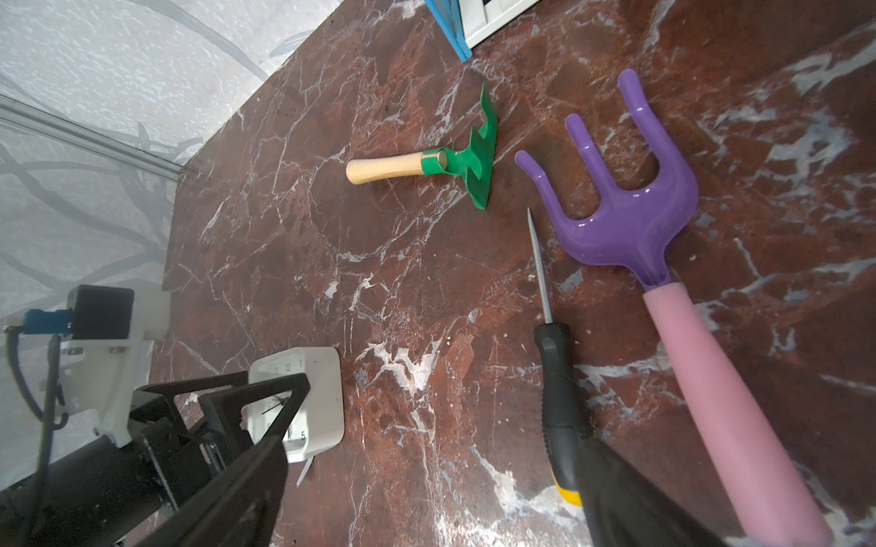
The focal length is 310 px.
Is the pointing axis of your fingers within 0.041 m of the screwdriver at pixel (567, 428)? True or false?
Answer:
false
Is the pointing axis of your fingers within 0.04 m of the wooden handle at pixel (381, 167)? True or false?
Answer:
false
For a straight-on approach to the pink handle at pixel (774, 504), what lateral and vertical repositioning does the gripper need first (m)?
Answer:
0.132 m to the right and 0.038 m down
What is the forward (approach-axis) distance from the jaw tips to the screwdriver at pixel (567, 428) (m)?
Answer:
about 0.049 m
How much approach distance remains between the fingertips and the wooden handle at pixel (381, 167) (m)?
Answer:
about 0.230 m
How far forward until the jaws are level with the pink handle at pixel (774, 504) (m)?
Answer:
about 0.007 m
